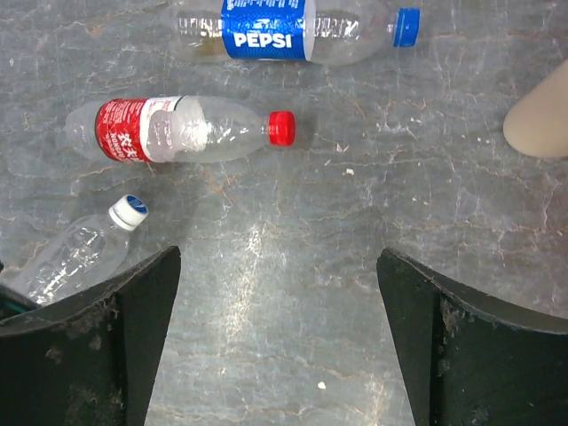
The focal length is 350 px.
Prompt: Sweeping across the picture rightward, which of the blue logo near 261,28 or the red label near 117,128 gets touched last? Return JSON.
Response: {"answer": "the blue logo"}

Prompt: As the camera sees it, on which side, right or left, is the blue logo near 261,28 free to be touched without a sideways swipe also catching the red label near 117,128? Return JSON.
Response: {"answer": "right"}

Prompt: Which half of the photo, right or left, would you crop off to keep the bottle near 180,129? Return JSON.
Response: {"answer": "right"}

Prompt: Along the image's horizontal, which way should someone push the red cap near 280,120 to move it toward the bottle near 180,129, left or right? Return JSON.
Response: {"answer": "left"}

